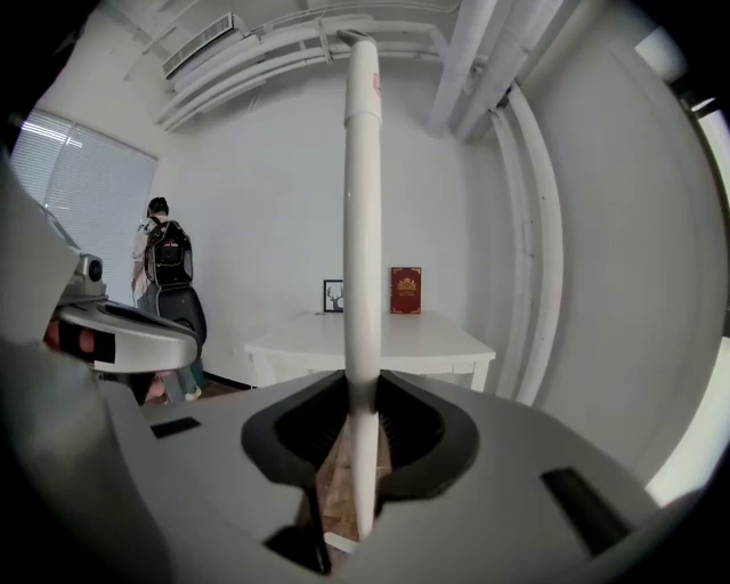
(1) Range to the white broom handle at 363,228? (in m) A rough figure will do.
Solution: 0.09
(2) So how far away from us is the surface at 443,155 in this picture? (in m) A rough figure will do.
Solution: 0.91
(3) What is the distance between the camera and the surface at 452,339? (in m) A rough figure will do.
Solution: 0.56
(4) Depth to the surface at 509,348, please. (in m) A rough figure will do.
Solution: 0.70
